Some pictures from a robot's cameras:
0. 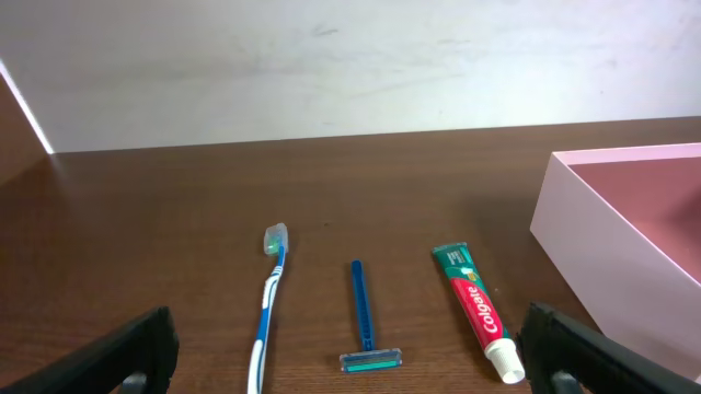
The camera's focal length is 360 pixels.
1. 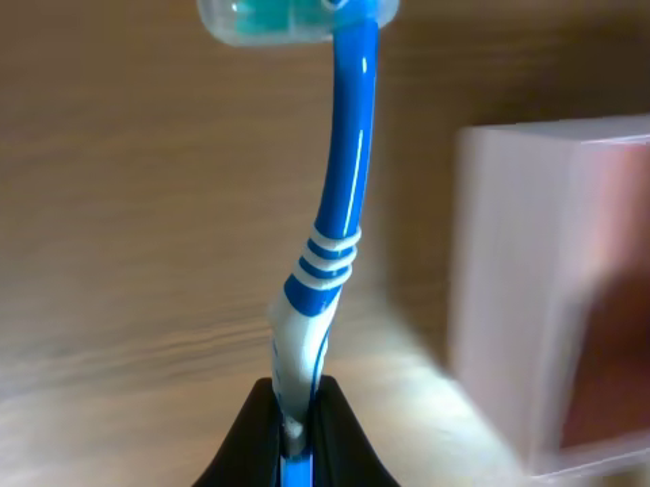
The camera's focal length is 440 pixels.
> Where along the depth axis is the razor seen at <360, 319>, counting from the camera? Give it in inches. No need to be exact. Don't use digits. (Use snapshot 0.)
twelve inches
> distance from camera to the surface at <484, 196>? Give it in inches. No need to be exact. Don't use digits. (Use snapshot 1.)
eleven inches
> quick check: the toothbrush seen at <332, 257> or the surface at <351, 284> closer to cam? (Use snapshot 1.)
the toothbrush seen at <332, 257>
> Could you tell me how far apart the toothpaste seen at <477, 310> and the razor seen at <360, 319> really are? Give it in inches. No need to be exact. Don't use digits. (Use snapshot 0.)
four inches
